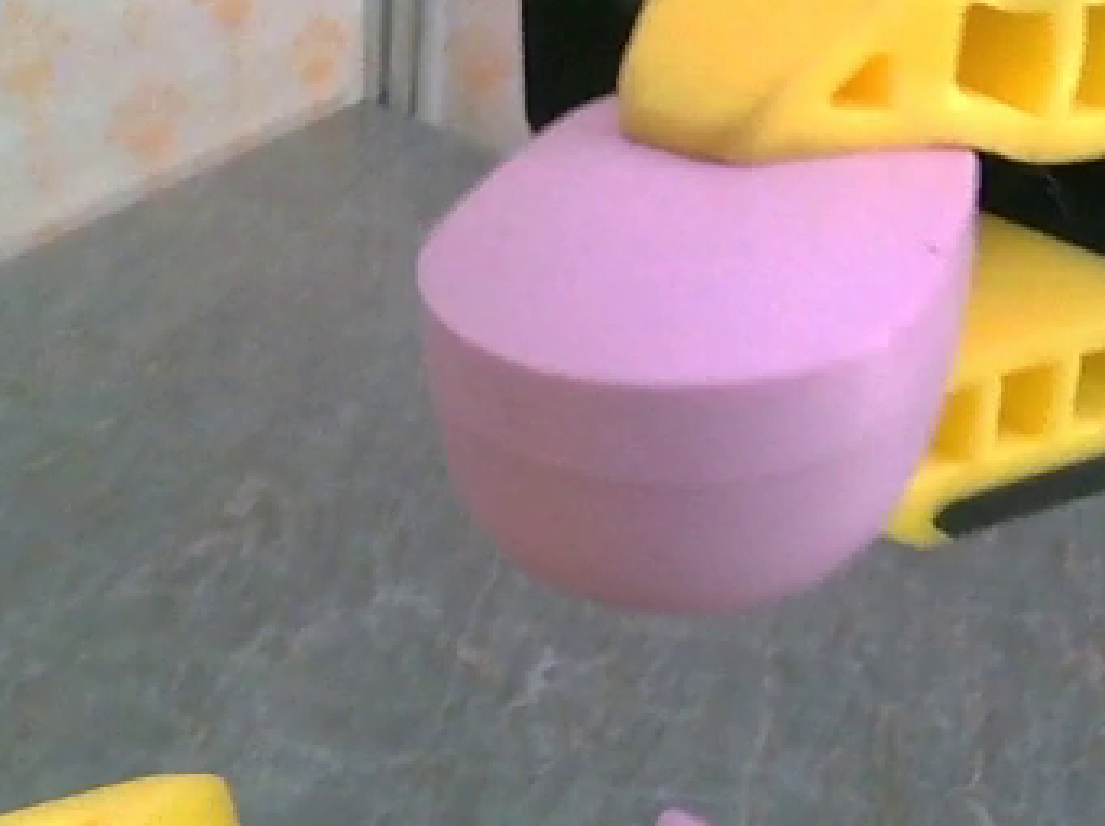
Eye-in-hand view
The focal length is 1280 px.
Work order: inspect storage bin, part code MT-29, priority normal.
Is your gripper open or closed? I can't tell, because too little of my own gripper is in view.
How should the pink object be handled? Gently, with a light, steady grip.
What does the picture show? A rounded pink object is held between yellow, ribbed gripper-like parts above a grey, marbled surface, with an orange-patterned wall behind.
Does the charging case seen at (662, 396) measure less than 20 mm from side to side? Yes or no? No
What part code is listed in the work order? MT-29
